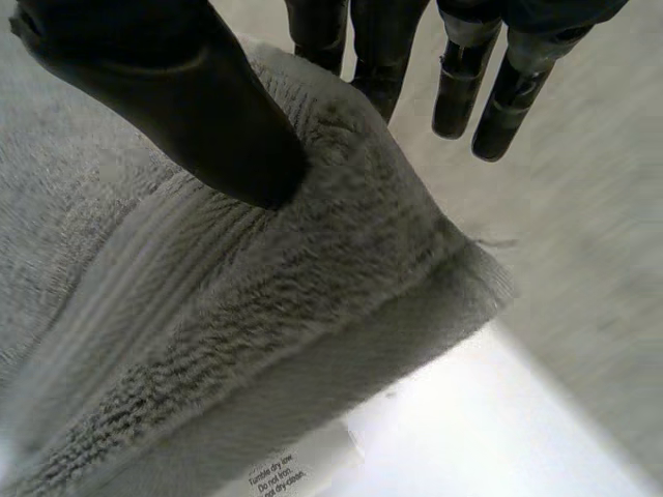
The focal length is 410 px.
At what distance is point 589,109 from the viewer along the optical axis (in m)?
0.479

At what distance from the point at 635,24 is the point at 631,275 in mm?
281

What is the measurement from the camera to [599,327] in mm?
497

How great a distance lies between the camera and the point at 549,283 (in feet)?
1.723

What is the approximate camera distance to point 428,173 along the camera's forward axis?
1.993 ft

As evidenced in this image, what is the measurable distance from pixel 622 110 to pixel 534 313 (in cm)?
26.5

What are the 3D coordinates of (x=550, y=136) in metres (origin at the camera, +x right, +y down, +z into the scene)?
(0.278, -0.136, 0.507)

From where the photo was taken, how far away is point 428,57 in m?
0.587

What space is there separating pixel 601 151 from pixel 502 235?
0.492 feet

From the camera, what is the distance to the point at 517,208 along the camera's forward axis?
21.21 inches

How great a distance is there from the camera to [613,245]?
478mm

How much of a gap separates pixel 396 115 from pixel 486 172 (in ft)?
0.545

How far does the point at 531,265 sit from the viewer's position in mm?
536

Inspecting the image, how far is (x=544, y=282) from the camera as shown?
20.80 inches

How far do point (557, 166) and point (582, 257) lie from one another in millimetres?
117

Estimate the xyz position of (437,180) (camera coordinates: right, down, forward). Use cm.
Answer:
(16.1, -9.5, 60.0)

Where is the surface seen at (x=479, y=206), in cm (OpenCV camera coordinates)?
(21.1, -5.4, 56.8)
